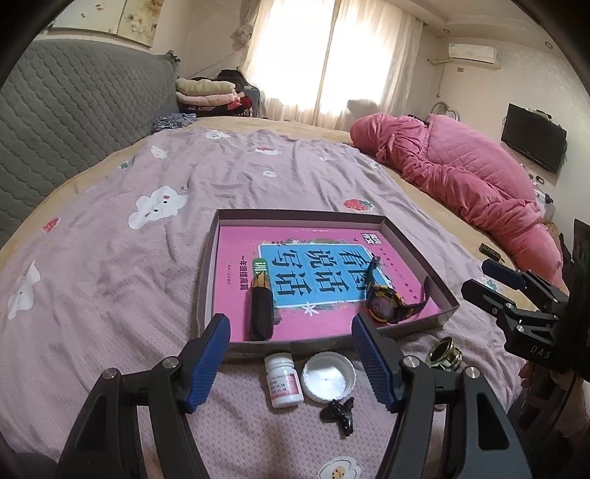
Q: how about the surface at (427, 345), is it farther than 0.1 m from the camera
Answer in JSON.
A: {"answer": true}
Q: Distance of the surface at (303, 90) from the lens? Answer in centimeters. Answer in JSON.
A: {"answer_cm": 216.5}
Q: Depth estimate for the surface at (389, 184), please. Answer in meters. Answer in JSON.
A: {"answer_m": 0.608}
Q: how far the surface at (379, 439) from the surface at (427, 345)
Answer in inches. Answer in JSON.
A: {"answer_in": 5.2}
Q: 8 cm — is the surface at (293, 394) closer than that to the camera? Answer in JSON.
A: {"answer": false}
